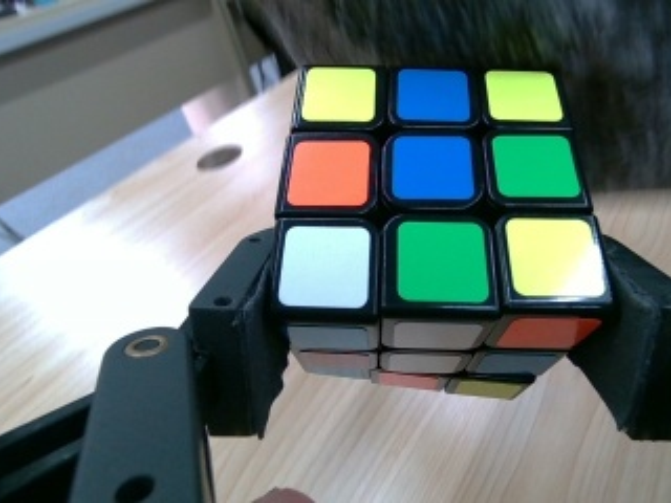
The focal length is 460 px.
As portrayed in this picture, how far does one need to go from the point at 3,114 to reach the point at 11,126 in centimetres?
3.6

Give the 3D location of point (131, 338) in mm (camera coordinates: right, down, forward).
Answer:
(-32, 14, 76)

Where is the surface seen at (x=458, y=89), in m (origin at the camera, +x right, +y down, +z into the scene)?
(0.026, -0.035, 0.095)

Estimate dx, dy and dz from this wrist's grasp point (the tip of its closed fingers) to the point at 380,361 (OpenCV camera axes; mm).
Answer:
(-10, 16, -16)

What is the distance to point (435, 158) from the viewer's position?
0.088m

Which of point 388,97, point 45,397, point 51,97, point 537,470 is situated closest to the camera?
point 388,97

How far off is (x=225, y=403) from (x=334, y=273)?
0.029 meters

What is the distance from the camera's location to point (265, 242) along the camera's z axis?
98 mm

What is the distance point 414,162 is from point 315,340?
3.9 cm

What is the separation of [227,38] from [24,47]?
696mm

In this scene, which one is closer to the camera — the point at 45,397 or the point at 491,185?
the point at 491,185

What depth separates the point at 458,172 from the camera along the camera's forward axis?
8.7 centimetres

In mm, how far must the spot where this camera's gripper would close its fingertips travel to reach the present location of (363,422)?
124

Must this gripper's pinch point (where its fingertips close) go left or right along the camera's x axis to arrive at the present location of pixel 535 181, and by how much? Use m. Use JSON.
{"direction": "right", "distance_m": 0.018}

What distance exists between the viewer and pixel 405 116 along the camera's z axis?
92 millimetres

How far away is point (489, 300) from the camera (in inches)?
2.98

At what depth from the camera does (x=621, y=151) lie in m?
0.123

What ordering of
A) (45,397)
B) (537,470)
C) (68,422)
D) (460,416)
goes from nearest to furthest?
(68,422) < (537,470) < (460,416) < (45,397)

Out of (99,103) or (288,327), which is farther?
(99,103)

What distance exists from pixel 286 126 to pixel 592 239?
1.510 ft

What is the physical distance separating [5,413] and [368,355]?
28.1 centimetres

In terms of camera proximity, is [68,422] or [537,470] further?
[537,470]

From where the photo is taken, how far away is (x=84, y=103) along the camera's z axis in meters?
1.472

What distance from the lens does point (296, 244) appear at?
85mm

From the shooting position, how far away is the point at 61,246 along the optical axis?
1.379 feet

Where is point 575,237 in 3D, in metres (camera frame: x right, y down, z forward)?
(0.044, -0.003, 0.080)

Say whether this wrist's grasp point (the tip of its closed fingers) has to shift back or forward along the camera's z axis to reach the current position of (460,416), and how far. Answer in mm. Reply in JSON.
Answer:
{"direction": "forward", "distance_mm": 90}
